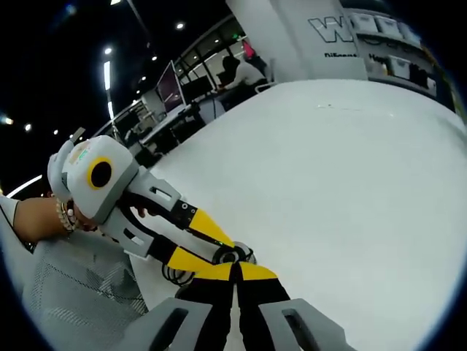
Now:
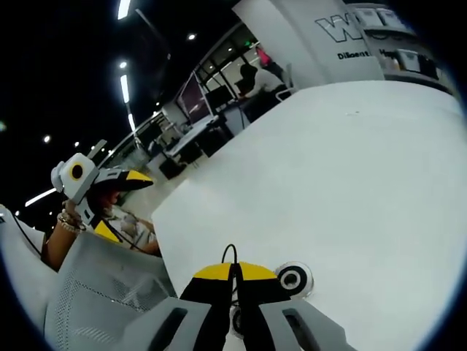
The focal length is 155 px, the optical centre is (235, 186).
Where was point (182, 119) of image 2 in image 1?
[161, 108]
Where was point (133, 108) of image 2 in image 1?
[114, 96]
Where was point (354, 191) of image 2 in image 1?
[315, 179]
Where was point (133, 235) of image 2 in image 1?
hidden
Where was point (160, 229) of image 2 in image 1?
hidden
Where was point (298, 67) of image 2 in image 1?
[281, 63]
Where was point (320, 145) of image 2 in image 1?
[286, 134]
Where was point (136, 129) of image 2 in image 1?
[115, 117]
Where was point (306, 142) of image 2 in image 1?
[272, 131]
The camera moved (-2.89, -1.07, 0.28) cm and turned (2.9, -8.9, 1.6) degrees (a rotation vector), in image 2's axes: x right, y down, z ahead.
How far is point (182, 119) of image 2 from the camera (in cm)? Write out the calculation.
Same point in image 1: (161, 108)
Lens distortion: too large to triangulate
Depth ≈ 468.3 cm
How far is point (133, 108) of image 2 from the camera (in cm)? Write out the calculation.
Same point in image 1: (114, 96)
Lens distortion: too large to triangulate
Depth ≈ 342.4 cm
